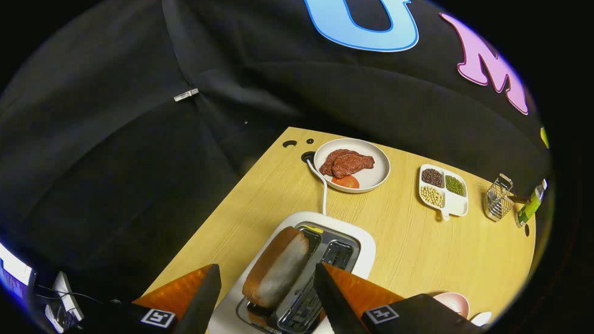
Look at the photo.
toaster visible? (Y/N) Answer: Y
Estimate depth: the spot at x=360, y=267. Answer: Seen from the camera, the spot at x=360, y=267 lies at a depth of 7 inches.
What's the 3D distance the spot at x=121, y=280 to the spot at x=179, y=275? Answer: Taking depth into account, the spot at x=121, y=280 and the spot at x=179, y=275 are 19 inches apart.
